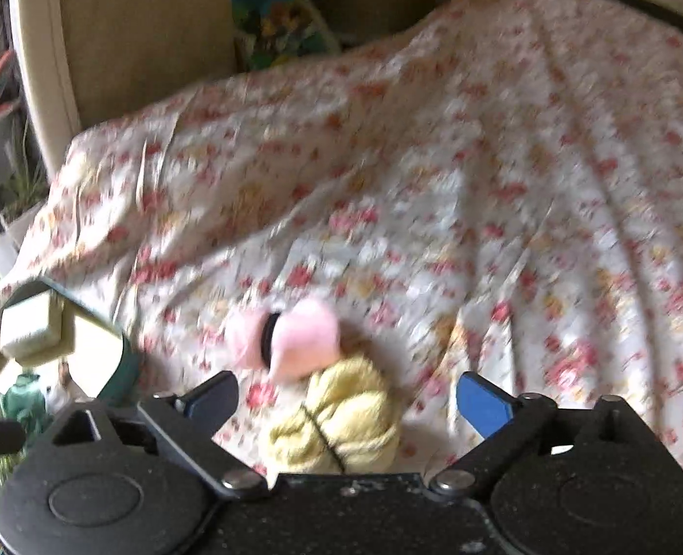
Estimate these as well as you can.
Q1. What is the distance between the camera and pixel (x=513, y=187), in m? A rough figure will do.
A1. approximately 0.41 m

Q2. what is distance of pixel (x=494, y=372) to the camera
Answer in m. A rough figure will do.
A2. approximately 0.25 m

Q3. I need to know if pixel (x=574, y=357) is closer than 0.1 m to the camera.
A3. no

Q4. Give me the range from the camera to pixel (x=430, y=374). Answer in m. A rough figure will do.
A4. approximately 0.25 m

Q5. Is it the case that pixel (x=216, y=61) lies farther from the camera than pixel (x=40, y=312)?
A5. yes

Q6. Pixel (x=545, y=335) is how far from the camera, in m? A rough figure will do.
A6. approximately 0.26 m

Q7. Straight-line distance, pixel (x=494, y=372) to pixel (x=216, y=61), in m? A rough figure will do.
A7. approximately 0.67 m

